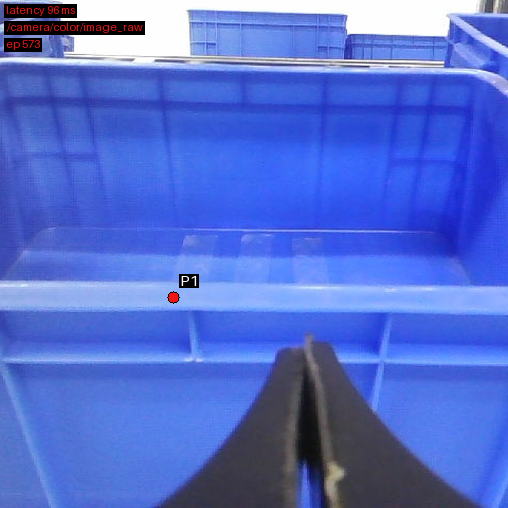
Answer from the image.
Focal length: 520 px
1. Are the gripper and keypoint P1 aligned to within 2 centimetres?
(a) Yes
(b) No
b
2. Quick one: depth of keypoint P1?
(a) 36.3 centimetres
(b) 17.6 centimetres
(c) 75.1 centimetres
b
